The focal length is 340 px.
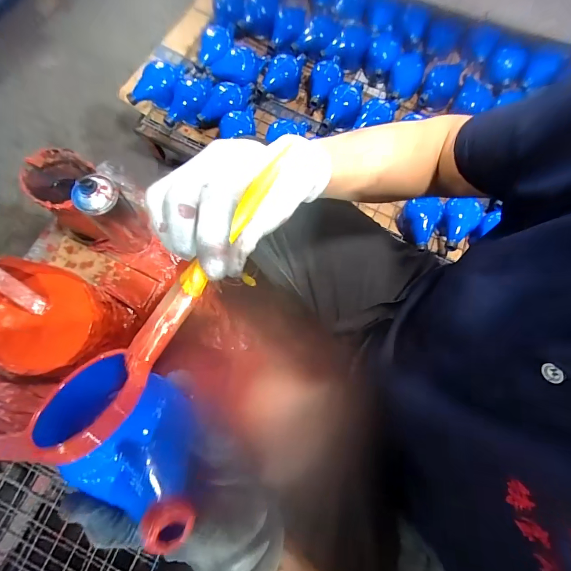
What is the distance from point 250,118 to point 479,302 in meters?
0.697

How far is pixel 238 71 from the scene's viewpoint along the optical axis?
84.8cm

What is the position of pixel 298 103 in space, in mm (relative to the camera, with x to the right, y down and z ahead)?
(34, -458, 887)

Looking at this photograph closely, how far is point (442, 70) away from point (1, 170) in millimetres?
1158

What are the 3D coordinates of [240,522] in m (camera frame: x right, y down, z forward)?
(-0.034, 0.180, 0.257)

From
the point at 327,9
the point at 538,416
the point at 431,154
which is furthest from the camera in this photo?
the point at 327,9

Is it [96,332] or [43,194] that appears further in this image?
[43,194]

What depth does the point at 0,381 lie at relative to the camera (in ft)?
1.836

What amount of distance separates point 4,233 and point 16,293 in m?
0.556

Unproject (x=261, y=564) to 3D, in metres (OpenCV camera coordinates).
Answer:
(-0.017, 0.205, 0.247)

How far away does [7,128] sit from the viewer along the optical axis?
98.3 centimetres

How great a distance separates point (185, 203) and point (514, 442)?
0.796ft

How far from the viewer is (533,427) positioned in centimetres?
18.7

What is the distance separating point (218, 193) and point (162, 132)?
29.36 inches

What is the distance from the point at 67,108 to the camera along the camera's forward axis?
3.311 feet

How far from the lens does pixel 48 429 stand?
8.34 inches

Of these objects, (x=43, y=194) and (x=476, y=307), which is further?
(x=43, y=194)

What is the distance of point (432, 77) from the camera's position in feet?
2.696

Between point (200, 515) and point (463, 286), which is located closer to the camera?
point (200, 515)

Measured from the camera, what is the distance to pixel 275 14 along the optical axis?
89.6 centimetres

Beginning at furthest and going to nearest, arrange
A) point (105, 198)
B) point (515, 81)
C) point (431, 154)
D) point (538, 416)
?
point (515, 81)
point (105, 198)
point (431, 154)
point (538, 416)

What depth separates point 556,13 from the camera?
1.272m

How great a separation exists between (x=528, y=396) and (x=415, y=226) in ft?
2.011
